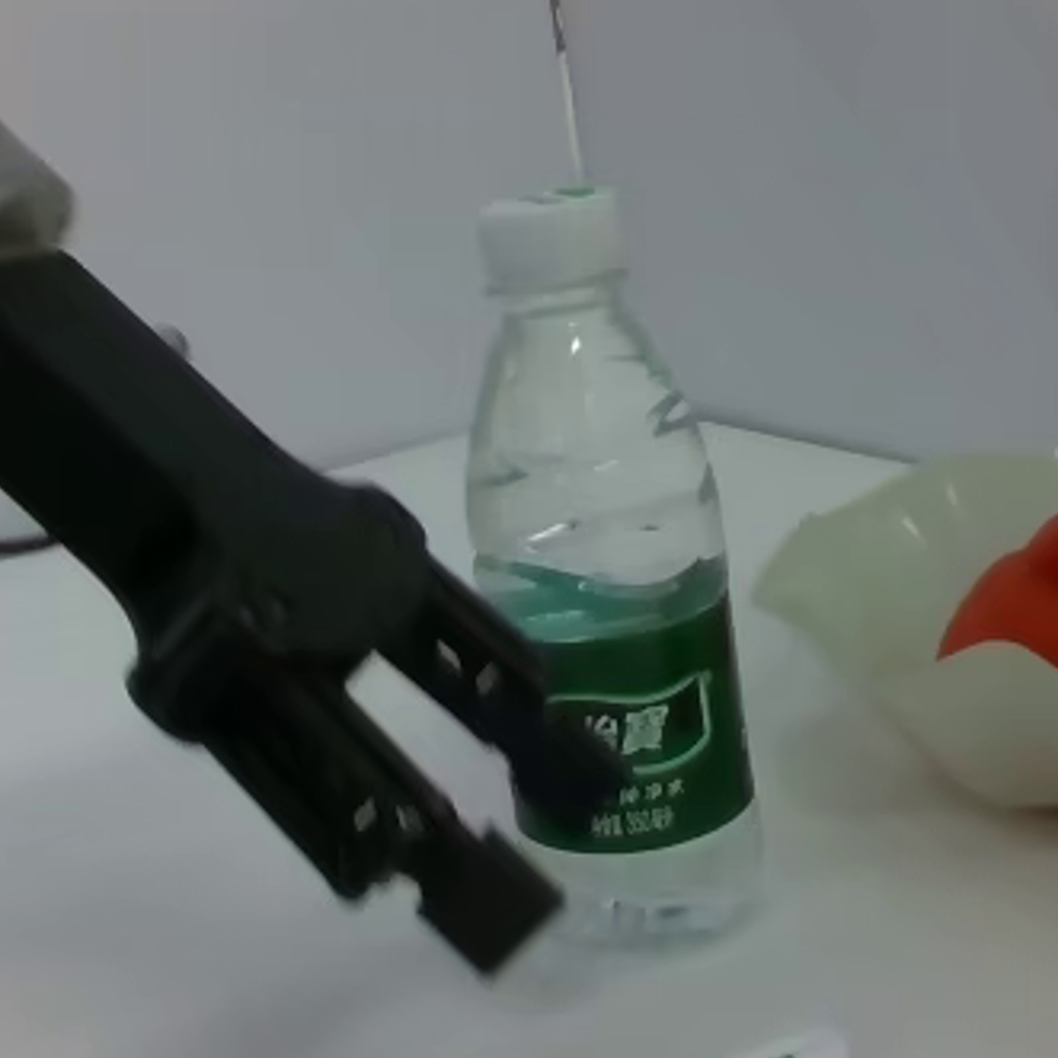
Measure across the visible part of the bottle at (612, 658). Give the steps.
Physical size ≈ 17.5 cm
Endpoints: (552, 196), (649, 940)
Size in pixels = √((649 - 552)² + (940 - 196)²) = 750 px
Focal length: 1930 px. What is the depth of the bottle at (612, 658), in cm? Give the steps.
Depth = focal length · physical size / size in pixels = 1930 · 17.5 / 750 = 45.0 cm
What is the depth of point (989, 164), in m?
0.736
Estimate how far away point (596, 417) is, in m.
0.424
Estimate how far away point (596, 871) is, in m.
0.450
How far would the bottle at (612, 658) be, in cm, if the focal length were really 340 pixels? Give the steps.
Depth = focal length · physical size / size in pixels = 340 · 17.5 / 750 = 7.9 cm
